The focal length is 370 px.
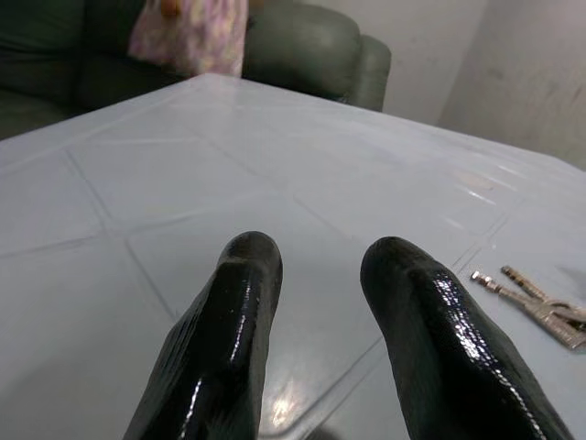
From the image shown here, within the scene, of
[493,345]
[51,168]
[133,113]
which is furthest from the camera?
[133,113]

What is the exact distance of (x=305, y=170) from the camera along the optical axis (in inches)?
12.56

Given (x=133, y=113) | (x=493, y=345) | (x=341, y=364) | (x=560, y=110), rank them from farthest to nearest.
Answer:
(x=560, y=110) → (x=133, y=113) → (x=341, y=364) → (x=493, y=345)

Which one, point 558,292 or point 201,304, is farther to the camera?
point 558,292

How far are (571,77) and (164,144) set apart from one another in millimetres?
1263

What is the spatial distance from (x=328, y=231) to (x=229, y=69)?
34.87 inches

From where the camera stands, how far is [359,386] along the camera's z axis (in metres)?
0.124

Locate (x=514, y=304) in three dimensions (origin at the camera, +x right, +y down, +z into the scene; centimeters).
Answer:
(11.7, 4.6, 20.0)

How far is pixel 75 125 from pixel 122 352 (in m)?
0.225

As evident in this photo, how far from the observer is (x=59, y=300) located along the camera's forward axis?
123 mm

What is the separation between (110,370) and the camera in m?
0.105

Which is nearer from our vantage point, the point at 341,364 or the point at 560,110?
the point at 341,364

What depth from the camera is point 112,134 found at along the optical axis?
279 mm

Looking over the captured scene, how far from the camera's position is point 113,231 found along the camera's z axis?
16.6 centimetres

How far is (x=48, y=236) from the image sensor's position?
0.493ft

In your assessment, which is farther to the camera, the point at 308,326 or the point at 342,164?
the point at 342,164

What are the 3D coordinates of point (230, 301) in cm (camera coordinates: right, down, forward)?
(-1.2, 1.5, 6.6)

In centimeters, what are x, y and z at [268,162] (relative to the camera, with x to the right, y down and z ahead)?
(-2.4, -4.7, 31.2)

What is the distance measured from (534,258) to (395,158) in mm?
217

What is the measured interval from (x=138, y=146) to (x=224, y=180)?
7.3cm

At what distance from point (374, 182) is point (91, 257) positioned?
24.9 cm

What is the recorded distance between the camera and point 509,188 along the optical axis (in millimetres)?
459

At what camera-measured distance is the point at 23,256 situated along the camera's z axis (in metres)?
0.137
